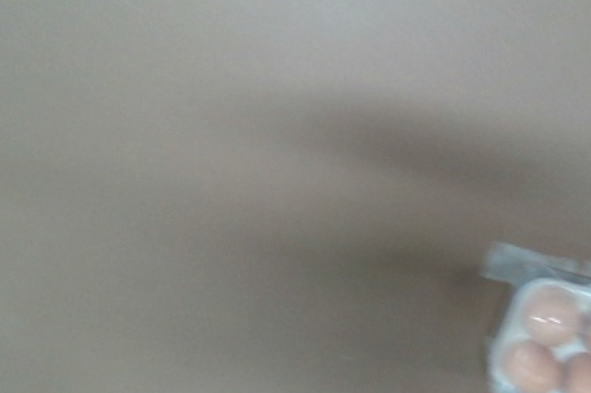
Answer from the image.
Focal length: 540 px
What distance separates the egg near 551,311 from the camera in centimeters?

The egg near 551,311 appears at a camera distance of 39.9 centimeters.

Check whether the egg near 551,311 measures more than 6.6 centimeters from side to side. Answer yes or no.

no

